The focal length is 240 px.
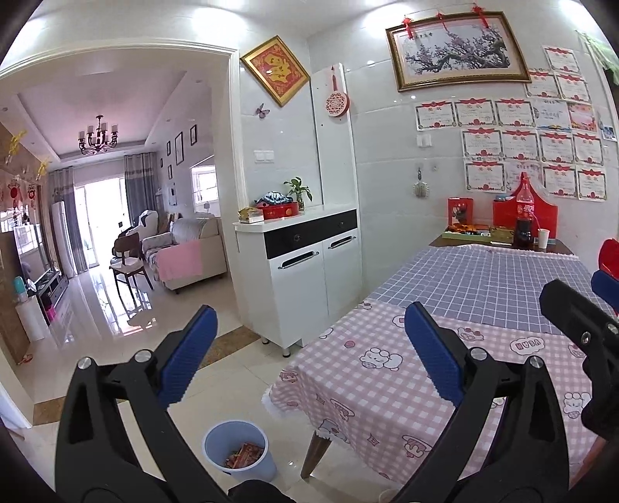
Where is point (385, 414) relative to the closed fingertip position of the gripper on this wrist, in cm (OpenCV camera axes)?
(10.9, 22.4, 13.9)

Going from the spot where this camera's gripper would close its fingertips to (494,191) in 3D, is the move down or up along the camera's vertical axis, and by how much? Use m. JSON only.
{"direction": "up", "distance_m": 0.320}

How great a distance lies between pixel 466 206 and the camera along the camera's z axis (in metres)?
1.187

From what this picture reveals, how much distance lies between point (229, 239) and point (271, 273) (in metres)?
0.532

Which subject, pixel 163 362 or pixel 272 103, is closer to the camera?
pixel 163 362

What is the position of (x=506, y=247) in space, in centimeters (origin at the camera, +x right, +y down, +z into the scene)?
(92.1, 4.3, 85.0)

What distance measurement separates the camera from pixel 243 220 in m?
1.311

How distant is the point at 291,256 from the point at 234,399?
2.884 ft

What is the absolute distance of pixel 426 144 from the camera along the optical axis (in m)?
1.345

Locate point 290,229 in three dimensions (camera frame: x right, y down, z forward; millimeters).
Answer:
(-117, -53, 1324)

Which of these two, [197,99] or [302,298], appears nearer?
[302,298]

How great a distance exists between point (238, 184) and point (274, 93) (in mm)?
760

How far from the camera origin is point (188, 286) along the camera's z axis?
2.732m

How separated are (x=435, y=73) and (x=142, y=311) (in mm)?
3360

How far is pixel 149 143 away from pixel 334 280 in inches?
197.34

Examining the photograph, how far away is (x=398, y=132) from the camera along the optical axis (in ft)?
4.779

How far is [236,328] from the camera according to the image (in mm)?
1758

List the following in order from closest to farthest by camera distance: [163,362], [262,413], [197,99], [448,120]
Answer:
[163,362], [262,413], [448,120], [197,99]

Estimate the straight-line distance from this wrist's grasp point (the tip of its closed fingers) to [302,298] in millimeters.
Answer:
1349

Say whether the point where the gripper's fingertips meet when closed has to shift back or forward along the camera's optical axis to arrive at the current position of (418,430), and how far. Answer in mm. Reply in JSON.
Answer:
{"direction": "forward", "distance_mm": 94}

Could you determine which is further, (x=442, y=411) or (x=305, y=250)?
(x=305, y=250)

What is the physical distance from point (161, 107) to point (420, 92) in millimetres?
3560

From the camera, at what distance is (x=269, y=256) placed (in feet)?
4.047

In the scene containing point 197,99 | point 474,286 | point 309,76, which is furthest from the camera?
point 197,99

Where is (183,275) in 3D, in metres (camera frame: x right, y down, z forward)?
(-1.484, 0.425, 2.474)

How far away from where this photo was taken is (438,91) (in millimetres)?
1174

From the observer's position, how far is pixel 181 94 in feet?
7.936
